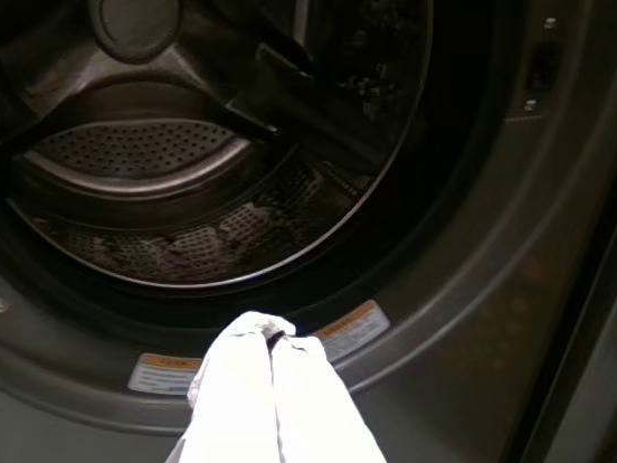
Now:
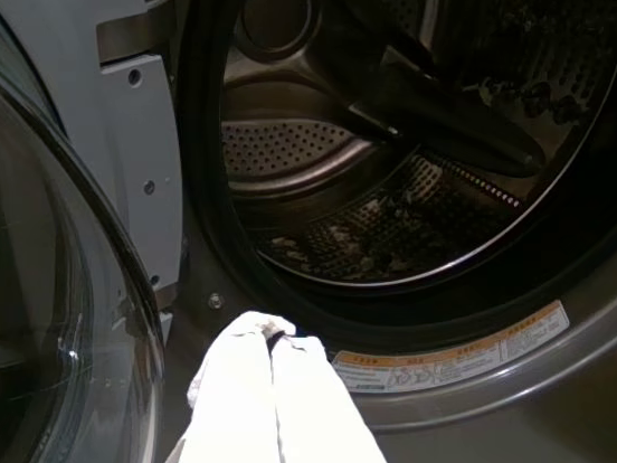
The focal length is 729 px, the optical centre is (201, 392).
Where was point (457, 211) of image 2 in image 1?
[317, 211]
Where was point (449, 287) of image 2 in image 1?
[269, 288]
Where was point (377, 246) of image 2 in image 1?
[244, 247]
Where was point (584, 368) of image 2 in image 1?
[402, 368]
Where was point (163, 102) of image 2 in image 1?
out of view
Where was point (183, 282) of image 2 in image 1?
out of view
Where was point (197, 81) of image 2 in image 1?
out of view
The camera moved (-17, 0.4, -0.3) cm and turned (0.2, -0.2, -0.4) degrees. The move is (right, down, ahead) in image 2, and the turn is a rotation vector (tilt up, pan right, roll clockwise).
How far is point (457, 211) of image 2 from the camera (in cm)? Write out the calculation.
Same point in image 1: (317, 211)
Lens distortion: small
Corrected for the turn = (317, 211) rotated by (-0.2, 0.2, 0.4) degrees = (321, 214)
Disparity in x = 321 - 457 = -136 px
Pixels from centre = 321 - 201 = 120 px
Depth = (focal length × move right - pixels from centre × move ahead) / disparity = (729 × (-17) - 120 × (-0.3)) / (-136) = (-12393 - (-36)) / (-136) = -12357 / (-136) = 90.9 cm
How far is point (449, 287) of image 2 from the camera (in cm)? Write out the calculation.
Same point in image 1: (269, 288)
Lens distortion: small
Corrected for the turn = (269, 288) rotated by (-0.2, 0.2, 0.4) degrees = (272, 291)
Disparity in x = 272 - 449 = -177 px
Pixels from centre = 272 - 201 = 71 px
Depth = (focal length × move right - pixels from centre × move ahead) / disparity = (729 × (-17) - 71 × (-0.3)) / (-177) = (-12393 - (-21.3)) / (-177) = -12371.7 / (-177) = 69.9 cm
